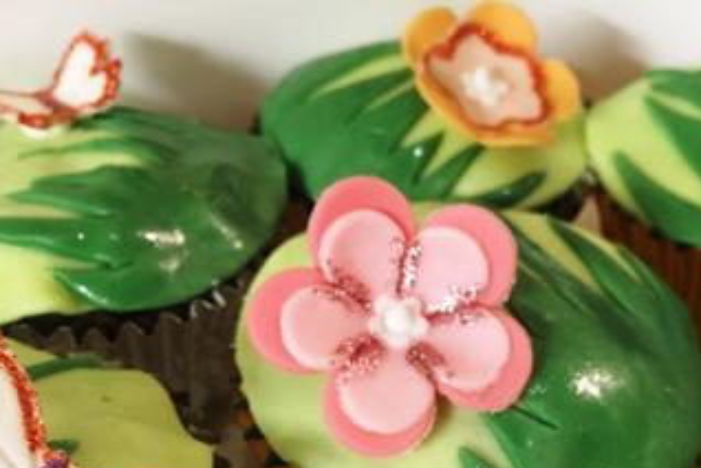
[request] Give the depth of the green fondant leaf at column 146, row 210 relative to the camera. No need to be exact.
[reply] Maybe 33cm.
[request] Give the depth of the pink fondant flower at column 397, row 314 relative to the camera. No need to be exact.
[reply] Maybe 30cm.
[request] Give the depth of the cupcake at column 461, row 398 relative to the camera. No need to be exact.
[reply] Maybe 30cm.
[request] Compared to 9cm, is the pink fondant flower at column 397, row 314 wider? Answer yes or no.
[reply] No.
